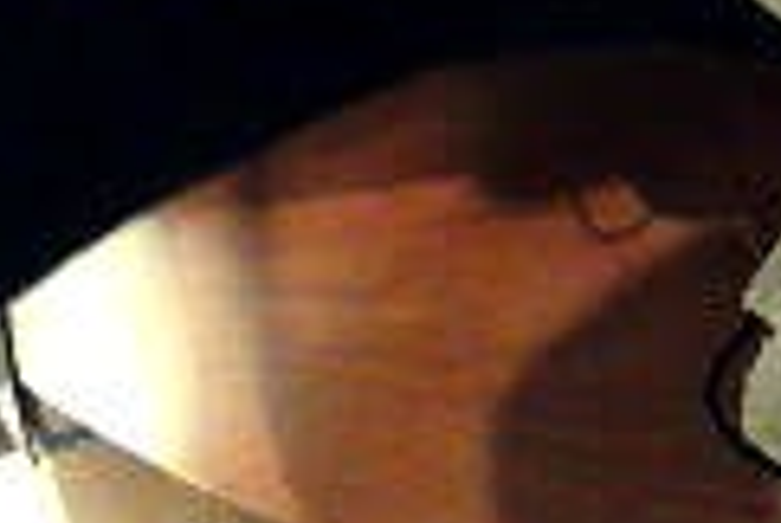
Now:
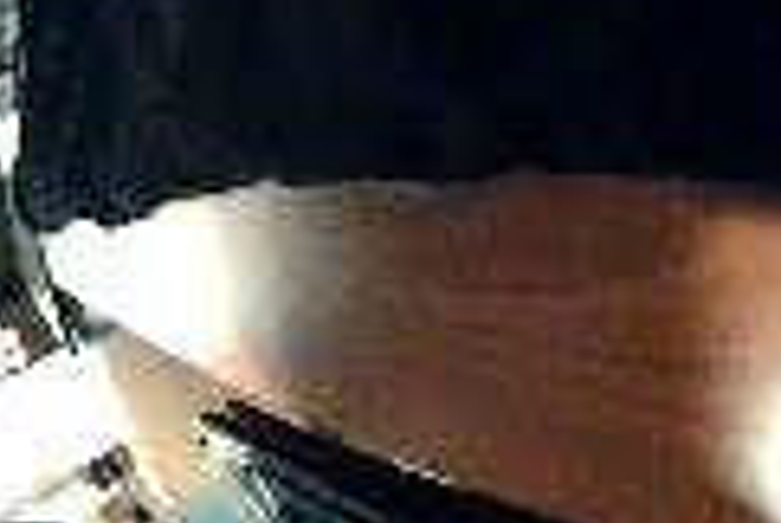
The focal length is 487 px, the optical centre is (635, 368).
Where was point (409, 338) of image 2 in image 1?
[497, 469]
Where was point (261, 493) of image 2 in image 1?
out of view
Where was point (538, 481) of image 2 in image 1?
out of view
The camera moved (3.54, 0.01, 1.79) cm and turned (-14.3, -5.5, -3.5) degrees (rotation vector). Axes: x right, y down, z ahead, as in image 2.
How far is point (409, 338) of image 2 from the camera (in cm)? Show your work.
Same point in image 1: (497, 469)
Lens distortion: too large to triangulate
Depth ≈ 13.0 cm
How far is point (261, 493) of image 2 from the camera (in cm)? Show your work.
Same point in image 1: out of view, so can't triangulate
Depth ≈ 36.7 cm
